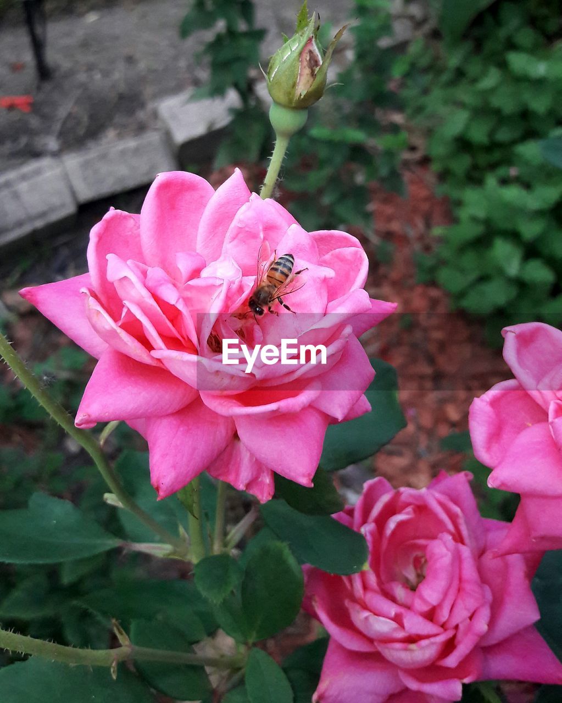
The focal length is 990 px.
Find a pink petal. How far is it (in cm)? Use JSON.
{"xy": [129, 391], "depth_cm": 18.9}
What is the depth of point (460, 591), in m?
0.234
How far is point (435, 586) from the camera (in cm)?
23.4
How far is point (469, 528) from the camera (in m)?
0.249
